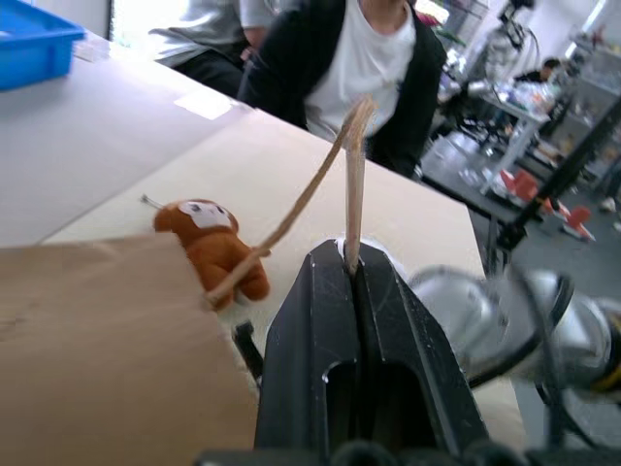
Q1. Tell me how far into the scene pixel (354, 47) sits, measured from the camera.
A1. 0.89 meters.

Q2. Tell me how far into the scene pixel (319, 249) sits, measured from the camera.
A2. 0.08 meters.

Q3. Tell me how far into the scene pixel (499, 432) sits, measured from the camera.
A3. 0.27 meters.

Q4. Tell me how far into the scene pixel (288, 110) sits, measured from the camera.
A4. 0.94 meters.

